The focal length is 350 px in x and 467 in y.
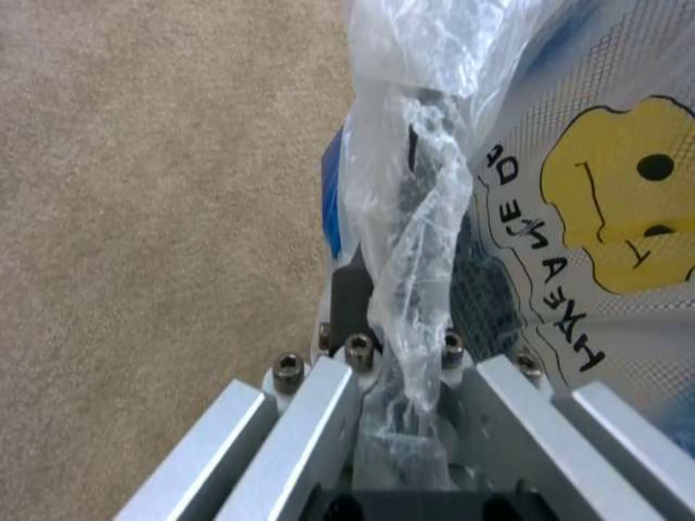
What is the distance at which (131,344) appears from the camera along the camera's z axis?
366mm

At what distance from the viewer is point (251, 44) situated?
1.618ft

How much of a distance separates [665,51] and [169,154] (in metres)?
0.448

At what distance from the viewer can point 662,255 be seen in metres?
0.180

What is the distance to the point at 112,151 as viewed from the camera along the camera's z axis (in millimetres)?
410

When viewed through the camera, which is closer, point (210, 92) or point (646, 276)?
point (646, 276)

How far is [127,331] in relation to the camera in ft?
1.207

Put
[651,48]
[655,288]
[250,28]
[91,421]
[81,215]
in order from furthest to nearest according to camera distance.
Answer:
[250,28]
[81,215]
[91,421]
[655,288]
[651,48]

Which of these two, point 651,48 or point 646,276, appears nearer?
point 651,48

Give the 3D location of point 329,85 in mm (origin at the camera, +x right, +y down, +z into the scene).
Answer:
(-24, -190, 506)

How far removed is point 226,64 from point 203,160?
116mm

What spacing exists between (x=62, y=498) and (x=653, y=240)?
0.472 m

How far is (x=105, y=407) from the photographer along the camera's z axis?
34.6 centimetres

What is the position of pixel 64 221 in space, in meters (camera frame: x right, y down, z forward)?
(-0.305, -0.034, 0.379)

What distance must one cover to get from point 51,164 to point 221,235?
0.193 metres

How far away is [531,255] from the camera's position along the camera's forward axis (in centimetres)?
23.8

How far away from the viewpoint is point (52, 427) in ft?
1.084

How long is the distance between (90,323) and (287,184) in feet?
0.797

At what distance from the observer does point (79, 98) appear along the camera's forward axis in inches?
16.38

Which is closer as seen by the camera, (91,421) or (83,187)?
(91,421)

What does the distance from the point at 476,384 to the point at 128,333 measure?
382 millimetres

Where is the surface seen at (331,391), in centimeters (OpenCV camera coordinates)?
(-0.3, 2.3, 8.4)

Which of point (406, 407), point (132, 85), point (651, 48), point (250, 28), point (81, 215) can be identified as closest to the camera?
point (406, 407)
